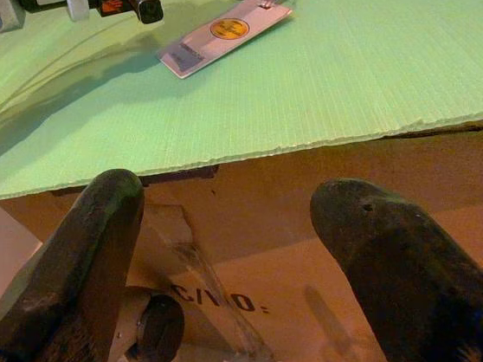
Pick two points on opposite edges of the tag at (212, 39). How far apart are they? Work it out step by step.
Actual size ≈ 8.0 cm
Endpoints: (168, 66), (265, 8)
Size in pixels = sqrt((265 - 168)^2 + (66 - 8)^2) = 113 px
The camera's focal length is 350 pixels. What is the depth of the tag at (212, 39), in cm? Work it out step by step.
Depth = focal length * actual size / size in pixels = 350 * 8.0 / 113 = 24.8 cm
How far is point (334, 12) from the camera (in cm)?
21.3
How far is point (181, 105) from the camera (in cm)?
19.7
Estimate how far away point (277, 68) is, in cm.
19.1
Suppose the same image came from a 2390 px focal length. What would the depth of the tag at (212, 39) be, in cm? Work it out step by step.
Depth = focal length * actual size / size in pixels = 2390 * 8.0 / 113 = 169.2 cm
